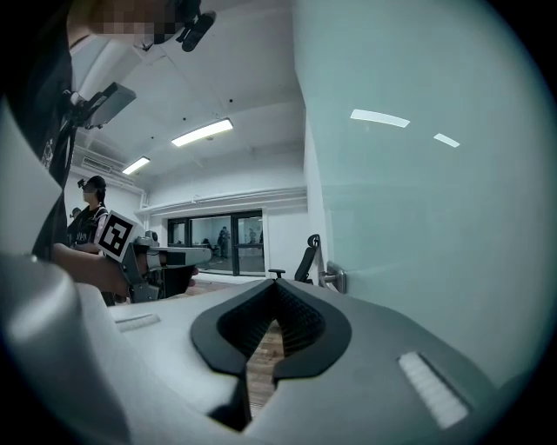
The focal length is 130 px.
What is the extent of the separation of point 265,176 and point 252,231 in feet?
4.575

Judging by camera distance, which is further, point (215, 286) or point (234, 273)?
point (234, 273)

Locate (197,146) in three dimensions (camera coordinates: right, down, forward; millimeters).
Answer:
(-2003, -1775, 2684)

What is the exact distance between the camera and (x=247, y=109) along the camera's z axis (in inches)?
78.52

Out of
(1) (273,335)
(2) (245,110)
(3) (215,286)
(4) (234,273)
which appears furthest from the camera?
(4) (234,273)

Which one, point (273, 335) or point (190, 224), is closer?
point (273, 335)

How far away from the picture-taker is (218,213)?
3.342 metres

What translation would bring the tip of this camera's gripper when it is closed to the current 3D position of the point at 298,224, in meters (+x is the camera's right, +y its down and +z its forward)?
(0.429, 0.081, 2.718)

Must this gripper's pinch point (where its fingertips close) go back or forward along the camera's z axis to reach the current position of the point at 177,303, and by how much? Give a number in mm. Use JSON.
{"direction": "back", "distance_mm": 52}

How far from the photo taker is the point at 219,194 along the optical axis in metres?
2.831

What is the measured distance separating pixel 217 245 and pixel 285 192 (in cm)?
236.3

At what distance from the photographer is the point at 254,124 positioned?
2.372 m

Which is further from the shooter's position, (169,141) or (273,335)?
(169,141)

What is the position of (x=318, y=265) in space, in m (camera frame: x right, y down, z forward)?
(0.507, 0.620, 1.633)

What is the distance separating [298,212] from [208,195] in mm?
2117

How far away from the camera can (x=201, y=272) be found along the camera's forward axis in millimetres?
3130

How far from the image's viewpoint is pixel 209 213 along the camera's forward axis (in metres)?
3.300

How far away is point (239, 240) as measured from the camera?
3.274 metres

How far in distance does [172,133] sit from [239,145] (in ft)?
5.262

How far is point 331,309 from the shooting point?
0.204 feet

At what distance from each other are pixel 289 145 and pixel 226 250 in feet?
10.416

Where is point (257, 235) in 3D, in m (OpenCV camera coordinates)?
(-0.555, 0.435, 3.208)

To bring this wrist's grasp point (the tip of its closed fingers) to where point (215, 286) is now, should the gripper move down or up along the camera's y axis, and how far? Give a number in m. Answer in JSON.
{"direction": "down", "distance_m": 1.468}

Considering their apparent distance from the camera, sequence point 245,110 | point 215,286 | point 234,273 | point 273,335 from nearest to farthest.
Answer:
point 273,335
point 245,110
point 215,286
point 234,273

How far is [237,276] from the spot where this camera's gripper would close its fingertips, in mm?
3325

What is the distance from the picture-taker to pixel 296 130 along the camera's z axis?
2.613 m

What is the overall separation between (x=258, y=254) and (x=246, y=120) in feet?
9.878
